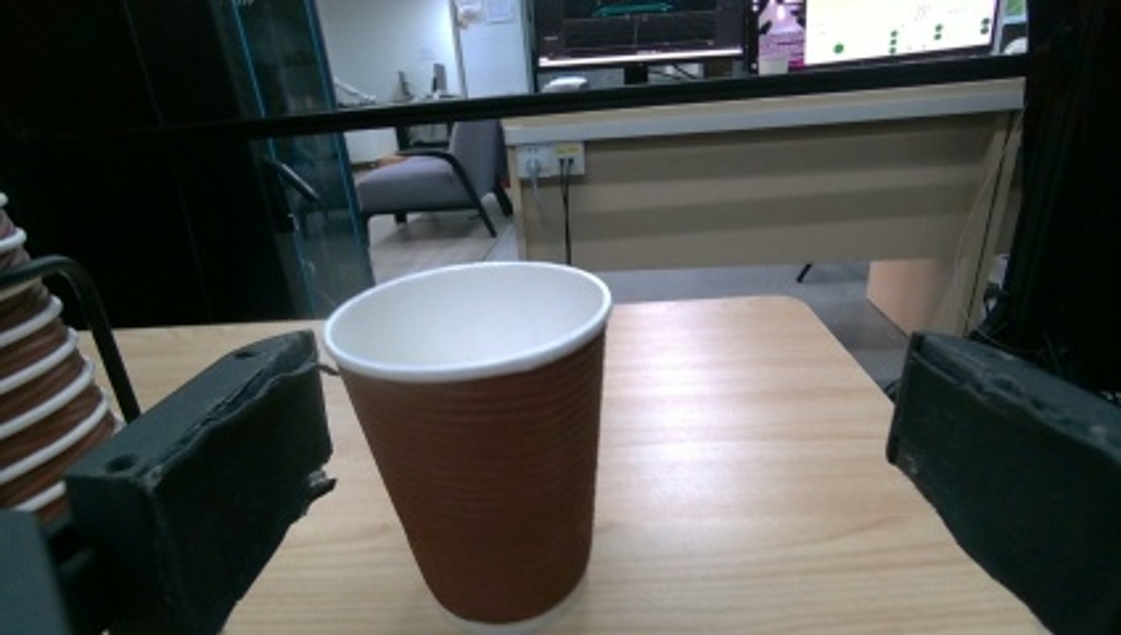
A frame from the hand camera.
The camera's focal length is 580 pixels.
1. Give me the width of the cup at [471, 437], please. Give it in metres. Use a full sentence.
The physical width of the cup at [471, 437] comes out to 0.071 metres.
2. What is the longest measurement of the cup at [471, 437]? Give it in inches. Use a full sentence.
The true length of the cup at [471, 437], not its pixel size, is 4.8 inches.
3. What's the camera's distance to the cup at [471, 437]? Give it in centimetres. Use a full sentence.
Relative to the camera, the cup at [471, 437] sits at a depth of 15.3 centimetres.
